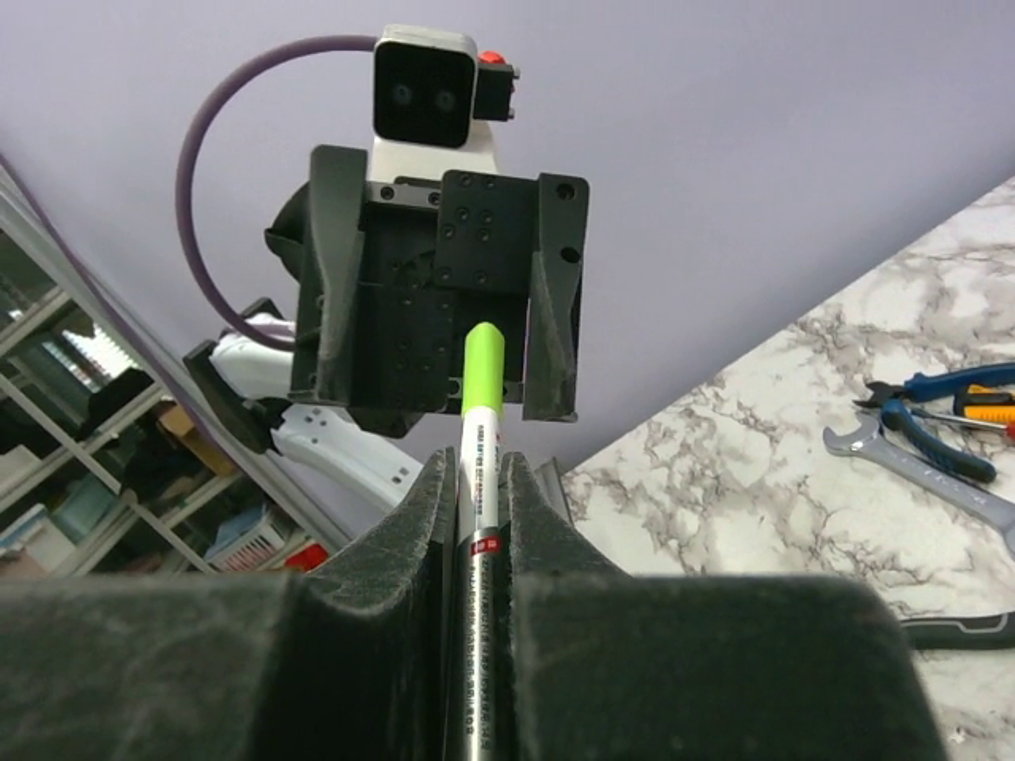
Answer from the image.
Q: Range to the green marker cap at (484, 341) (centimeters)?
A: That's 18.8 cm.
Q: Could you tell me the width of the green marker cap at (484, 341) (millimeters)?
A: I'd estimate 12 mm.
